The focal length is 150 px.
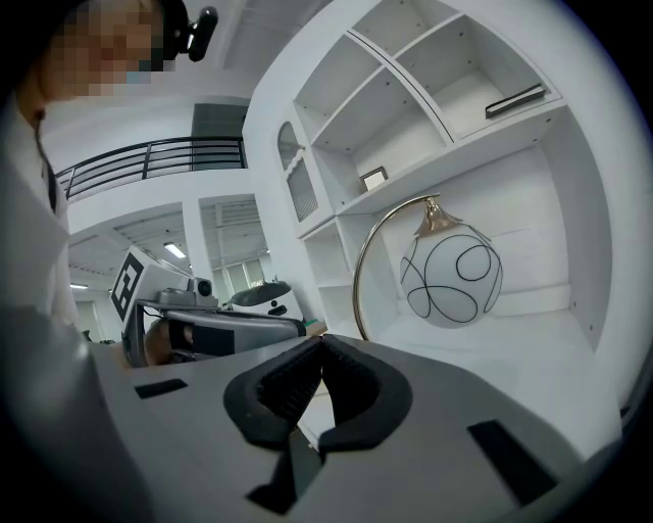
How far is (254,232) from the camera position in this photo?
3.140 m

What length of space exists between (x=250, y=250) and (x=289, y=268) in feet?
6.841

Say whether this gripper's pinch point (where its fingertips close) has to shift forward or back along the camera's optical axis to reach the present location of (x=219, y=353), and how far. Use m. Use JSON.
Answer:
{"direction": "back", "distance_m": 0.026}

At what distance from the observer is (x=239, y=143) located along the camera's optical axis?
2.185 meters

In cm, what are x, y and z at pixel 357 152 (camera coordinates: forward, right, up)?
(66.0, 15.6, 51.4)

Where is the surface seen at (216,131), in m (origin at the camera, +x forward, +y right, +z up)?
(2.022, -2.028, 2.363)

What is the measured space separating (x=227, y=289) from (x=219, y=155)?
282.6 cm

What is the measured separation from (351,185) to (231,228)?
115.55 inches

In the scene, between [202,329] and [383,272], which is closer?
[202,329]

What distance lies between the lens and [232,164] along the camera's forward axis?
2.110 meters

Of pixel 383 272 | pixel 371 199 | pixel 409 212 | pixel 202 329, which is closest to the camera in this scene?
pixel 202 329

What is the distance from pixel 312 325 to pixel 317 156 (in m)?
1.077

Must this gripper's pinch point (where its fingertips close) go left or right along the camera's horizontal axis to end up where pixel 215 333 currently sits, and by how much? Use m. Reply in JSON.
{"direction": "left", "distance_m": 0.066}

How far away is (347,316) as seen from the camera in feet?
2.715

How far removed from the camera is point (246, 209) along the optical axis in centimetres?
253.0

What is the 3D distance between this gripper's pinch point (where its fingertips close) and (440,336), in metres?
0.570

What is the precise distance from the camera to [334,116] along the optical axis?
0.430 m

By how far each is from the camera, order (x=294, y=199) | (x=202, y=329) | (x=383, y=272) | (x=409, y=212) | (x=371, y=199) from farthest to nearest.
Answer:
(x=294, y=199), (x=383, y=272), (x=409, y=212), (x=371, y=199), (x=202, y=329)

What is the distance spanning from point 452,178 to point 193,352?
712 mm

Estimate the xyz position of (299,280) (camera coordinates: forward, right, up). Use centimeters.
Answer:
(147.0, -25.4, -21.7)

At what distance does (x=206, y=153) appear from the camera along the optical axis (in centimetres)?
189.0

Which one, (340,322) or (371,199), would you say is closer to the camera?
(371,199)

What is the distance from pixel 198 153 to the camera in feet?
5.940

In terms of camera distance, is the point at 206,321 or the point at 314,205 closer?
the point at 206,321

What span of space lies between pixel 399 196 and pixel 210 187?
2.313 meters

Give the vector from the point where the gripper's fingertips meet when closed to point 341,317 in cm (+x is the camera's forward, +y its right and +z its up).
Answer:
(69.8, 9.2, -26.9)

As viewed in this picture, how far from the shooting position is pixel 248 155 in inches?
78.26
